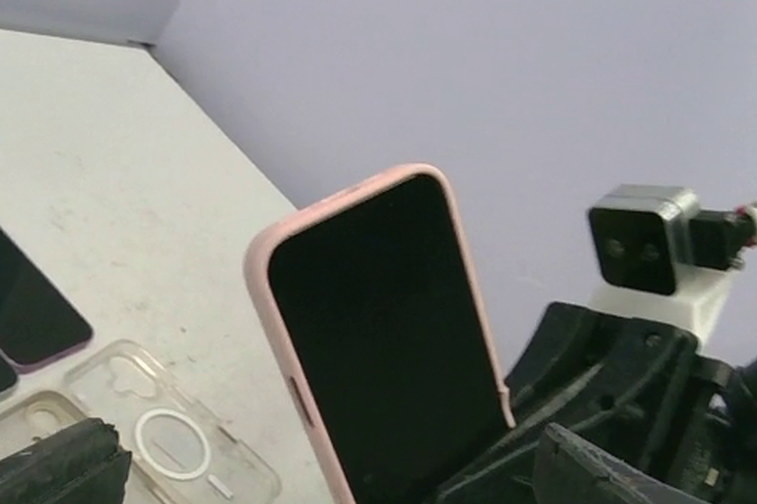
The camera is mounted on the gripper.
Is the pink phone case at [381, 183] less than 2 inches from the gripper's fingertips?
no
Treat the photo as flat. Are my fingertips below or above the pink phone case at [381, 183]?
below
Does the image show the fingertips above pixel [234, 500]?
yes
